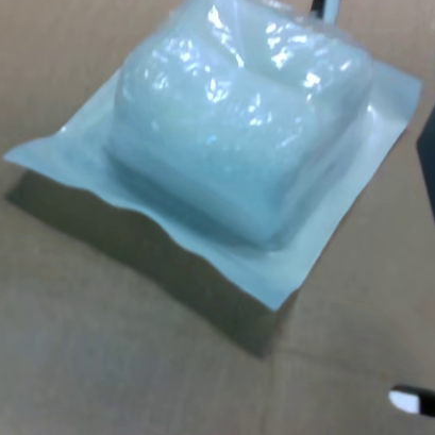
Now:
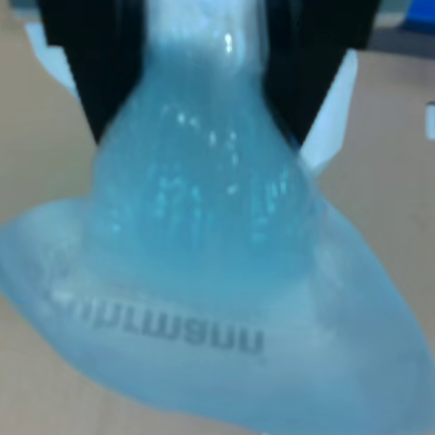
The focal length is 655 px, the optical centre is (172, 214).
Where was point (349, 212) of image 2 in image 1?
out of view
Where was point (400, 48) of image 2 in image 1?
out of view
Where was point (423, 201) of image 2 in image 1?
out of view
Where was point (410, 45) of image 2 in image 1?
out of view
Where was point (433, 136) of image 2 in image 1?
out of view
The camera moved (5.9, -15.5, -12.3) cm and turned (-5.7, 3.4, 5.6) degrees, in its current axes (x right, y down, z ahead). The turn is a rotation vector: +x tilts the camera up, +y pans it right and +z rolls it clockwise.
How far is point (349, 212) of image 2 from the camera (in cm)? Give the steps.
Same point in image 1: out of view, so can't triangulate
Depth ≈ 36.1 cm
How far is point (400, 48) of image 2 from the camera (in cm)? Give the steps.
Same point in image 1: out of view, so can't triangulate
Depth ≈ 41.5 cm
